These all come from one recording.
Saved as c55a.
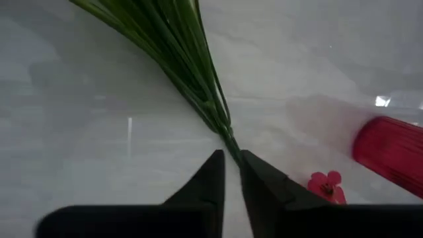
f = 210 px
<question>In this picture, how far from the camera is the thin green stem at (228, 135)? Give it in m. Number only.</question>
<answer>0.157</answer>
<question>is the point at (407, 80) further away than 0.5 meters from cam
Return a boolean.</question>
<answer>False</answer>
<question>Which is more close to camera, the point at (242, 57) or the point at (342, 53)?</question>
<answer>point at (242, 57)</answer>
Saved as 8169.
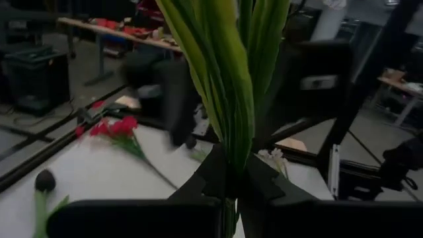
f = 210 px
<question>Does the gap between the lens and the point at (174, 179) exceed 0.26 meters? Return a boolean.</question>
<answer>True</answer>
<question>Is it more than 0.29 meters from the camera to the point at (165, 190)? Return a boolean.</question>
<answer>True</answer>
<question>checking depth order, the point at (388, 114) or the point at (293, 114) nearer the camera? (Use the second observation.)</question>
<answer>point at (293, 114)</answer>
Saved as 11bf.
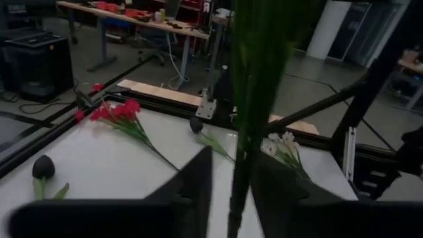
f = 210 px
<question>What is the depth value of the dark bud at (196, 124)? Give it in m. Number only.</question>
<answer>0.611</answer>
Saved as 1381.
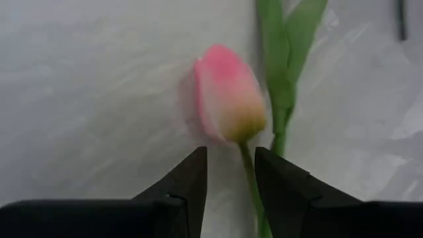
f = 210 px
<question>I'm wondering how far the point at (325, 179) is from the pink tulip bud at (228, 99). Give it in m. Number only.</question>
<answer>0.092</answer>
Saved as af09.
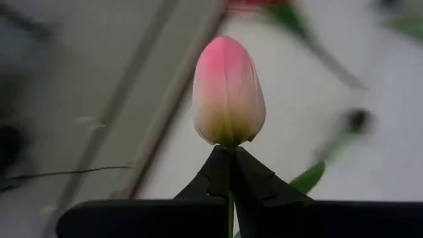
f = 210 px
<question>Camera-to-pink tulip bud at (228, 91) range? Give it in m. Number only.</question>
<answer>0.098</answer>
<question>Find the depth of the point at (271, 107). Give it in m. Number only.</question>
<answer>0.419</answer>
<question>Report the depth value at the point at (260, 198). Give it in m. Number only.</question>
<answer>0.061</answer>
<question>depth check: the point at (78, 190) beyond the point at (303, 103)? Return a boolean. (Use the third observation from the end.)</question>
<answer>False</answer>
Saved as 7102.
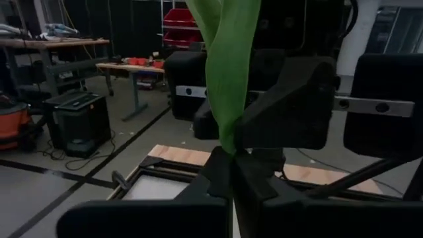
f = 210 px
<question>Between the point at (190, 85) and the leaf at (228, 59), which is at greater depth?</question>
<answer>point at (190, 85)</answer>
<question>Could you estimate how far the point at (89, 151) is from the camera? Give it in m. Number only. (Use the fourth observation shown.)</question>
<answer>0.095</answer>
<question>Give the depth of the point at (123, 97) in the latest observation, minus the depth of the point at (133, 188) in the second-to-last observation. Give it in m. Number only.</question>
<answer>3.556</answer>
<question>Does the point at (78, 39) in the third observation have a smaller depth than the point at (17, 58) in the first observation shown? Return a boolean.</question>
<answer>False</answer>
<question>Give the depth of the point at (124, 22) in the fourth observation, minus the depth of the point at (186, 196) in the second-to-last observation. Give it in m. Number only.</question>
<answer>0.040</answer>
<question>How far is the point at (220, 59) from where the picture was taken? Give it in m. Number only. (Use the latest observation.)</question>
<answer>0.099</answer>
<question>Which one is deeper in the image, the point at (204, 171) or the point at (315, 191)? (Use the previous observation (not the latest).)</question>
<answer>point at (315, 191)</answer>
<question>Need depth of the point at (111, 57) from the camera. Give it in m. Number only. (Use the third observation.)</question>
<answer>3.408</answer>
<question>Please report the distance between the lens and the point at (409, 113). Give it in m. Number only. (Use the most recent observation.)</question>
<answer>0.124</answer>
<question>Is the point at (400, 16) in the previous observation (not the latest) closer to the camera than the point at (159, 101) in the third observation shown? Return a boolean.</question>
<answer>True</answer>
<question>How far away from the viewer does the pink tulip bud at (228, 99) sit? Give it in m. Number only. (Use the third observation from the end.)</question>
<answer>0.106</answer>
